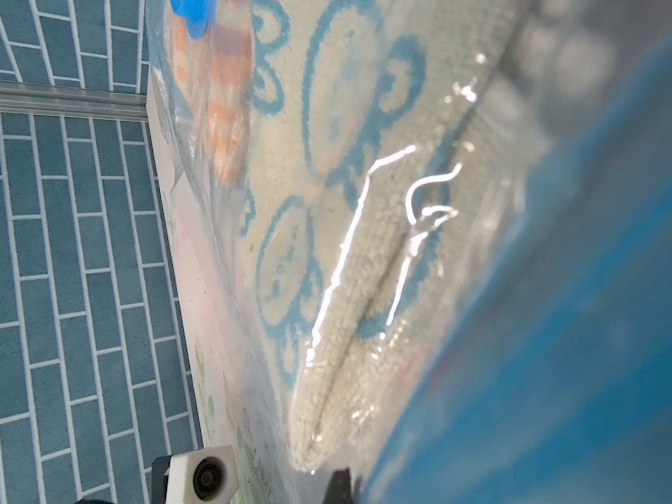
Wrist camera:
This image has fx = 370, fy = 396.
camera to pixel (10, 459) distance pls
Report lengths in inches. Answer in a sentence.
The distance from the camera to pixel (10, 459) comes out to 20.3 inches.
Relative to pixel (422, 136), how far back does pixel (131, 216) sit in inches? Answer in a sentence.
Behind pixel (422, 136), at a greater camera distance, sits pixel (131, 216), by 23.1 inches.
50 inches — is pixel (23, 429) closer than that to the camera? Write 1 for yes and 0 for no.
1
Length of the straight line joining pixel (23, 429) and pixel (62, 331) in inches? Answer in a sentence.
The actual distance between pixel (23, 429) and pixel (62, 331) is close to 5.3 inches.
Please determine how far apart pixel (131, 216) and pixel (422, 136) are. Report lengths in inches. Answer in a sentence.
The estimated distance from pixel (422, 136) to pixel (131, 216) is 27.7 inches.
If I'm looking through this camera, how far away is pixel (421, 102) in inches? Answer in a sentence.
The depth of pixel (421, 102) is 3.6 inches.
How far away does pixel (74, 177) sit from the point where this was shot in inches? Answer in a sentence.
Pixel (74, 177) has a depth from the camera of 25.6 inches.
